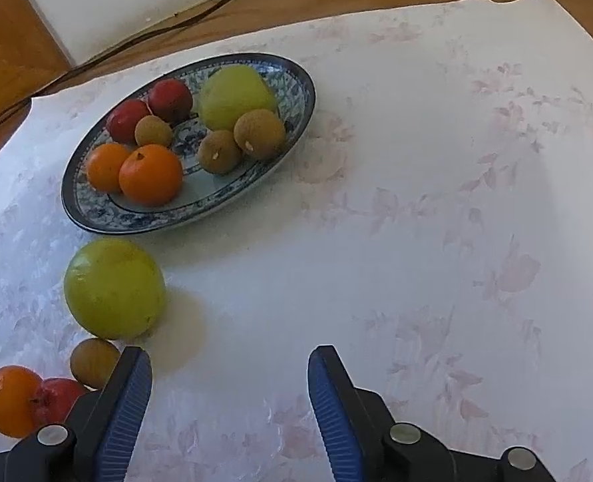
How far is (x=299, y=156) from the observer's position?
227mm

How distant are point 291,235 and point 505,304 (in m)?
0.102

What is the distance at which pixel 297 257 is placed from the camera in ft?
0.607

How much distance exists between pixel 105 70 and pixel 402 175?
41.4cm

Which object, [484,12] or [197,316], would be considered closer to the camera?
[197,316]

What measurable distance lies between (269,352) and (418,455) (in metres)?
0.094

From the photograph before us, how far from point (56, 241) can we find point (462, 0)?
1.310 feet

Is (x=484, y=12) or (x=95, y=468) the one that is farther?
(x=484, y=12)

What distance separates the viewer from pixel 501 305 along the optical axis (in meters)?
0.146

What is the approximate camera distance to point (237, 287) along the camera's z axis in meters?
0.183

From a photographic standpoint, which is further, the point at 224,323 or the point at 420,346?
the point at 224,323

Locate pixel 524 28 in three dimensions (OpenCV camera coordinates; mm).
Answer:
(189, -166, 257)

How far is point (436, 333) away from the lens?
5.79 inches

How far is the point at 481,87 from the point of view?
225 millimetres

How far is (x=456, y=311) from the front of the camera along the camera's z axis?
150 mm

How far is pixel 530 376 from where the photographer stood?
12.6cm

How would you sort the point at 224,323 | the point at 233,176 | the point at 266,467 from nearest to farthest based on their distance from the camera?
1. the point at 266,467
2. the point at 224,323
3. the point at 233,176

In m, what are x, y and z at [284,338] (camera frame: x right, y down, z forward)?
(-0.004, 0.039, 0.162)

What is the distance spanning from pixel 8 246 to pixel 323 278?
237mm

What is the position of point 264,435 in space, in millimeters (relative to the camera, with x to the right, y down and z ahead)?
(-10, 71, 138)

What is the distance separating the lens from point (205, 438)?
14.1cm

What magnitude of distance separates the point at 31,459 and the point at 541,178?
0.717ft

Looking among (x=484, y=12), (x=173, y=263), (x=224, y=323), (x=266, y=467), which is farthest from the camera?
(x=484, y=12)
